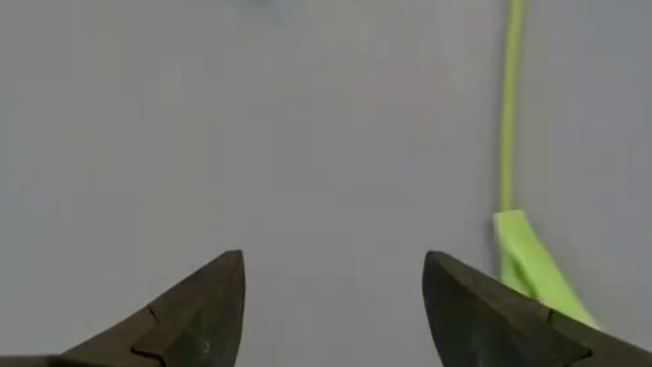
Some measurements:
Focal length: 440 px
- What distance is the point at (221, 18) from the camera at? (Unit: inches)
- about 9.6 inches
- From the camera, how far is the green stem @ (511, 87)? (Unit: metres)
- about 0.223 metres
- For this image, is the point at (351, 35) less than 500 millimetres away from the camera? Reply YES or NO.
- YES
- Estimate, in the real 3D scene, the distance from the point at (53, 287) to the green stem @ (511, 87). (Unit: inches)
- about 9.8 inches
